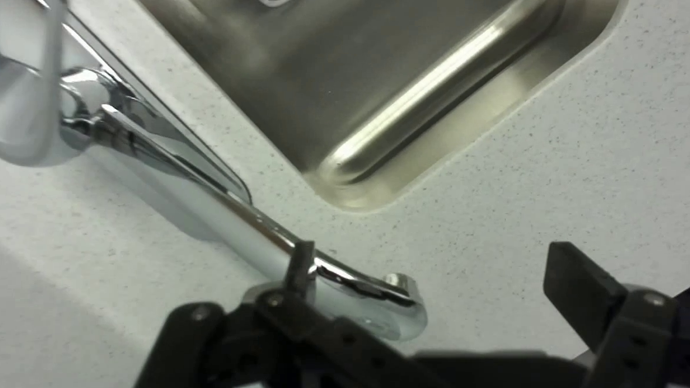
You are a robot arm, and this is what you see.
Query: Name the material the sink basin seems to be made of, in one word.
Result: metal
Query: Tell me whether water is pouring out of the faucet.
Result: No, no water is flowing.
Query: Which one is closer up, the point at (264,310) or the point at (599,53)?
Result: point at (264,310)
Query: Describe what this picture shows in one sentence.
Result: A shiny chrome faucet is turned over a pale speckled countertop beside a metal sink, with the black fingers of a gripper at the bottom of the view.
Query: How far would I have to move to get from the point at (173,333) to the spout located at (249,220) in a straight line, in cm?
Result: 19.8
